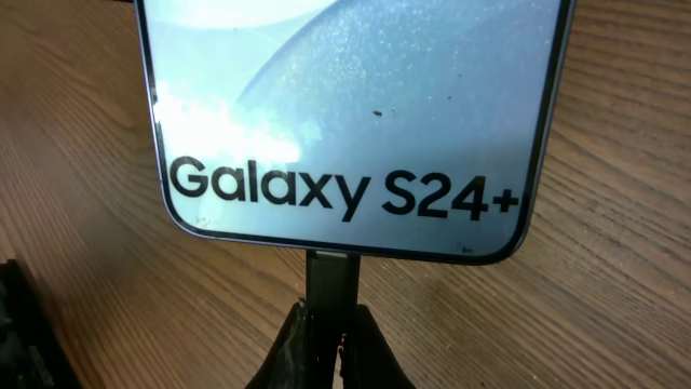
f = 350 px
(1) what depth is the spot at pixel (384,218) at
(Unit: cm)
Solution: 6.9
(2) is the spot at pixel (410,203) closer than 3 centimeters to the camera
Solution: No
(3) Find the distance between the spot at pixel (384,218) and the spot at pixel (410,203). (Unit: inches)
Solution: 0.2
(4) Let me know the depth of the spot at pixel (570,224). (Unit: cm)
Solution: 17.9
